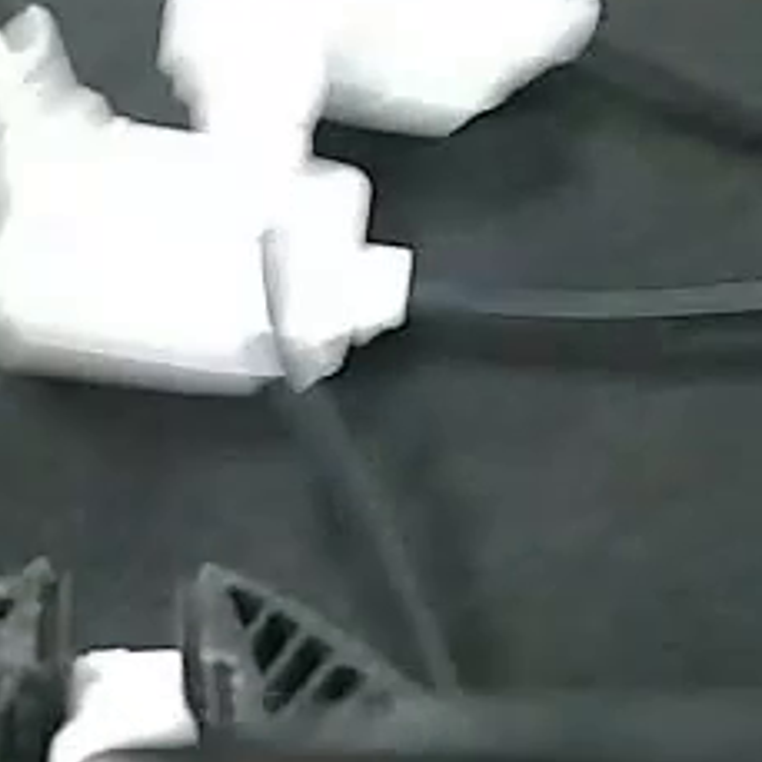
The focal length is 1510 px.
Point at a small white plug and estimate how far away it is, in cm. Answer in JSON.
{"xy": [121, 261], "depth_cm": 20.5}
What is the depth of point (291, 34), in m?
0.211
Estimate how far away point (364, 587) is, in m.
0.210
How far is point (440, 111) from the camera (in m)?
0.227
